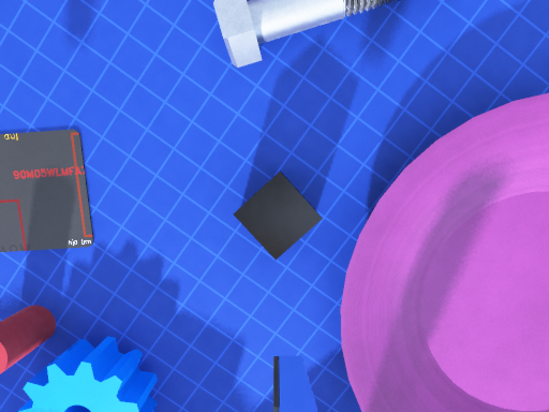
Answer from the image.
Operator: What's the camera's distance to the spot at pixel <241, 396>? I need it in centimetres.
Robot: 16.6 cm
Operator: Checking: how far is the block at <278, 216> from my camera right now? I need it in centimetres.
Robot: 13.1 cm
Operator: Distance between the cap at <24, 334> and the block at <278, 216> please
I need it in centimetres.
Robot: 12.0 cm
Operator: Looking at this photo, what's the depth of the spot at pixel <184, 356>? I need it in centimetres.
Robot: 16.4 cm
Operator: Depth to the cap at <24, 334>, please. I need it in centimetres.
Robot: 14.5 cm
